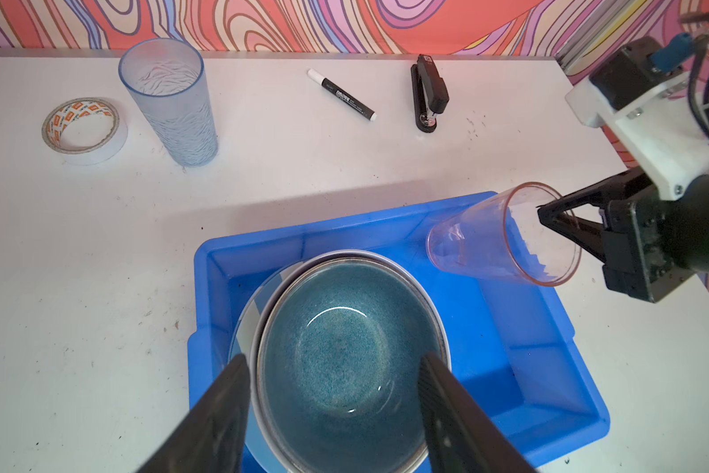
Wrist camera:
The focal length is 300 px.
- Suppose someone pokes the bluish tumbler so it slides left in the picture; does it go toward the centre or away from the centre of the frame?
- Away from the centre
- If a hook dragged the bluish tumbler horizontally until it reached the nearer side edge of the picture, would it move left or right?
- Left
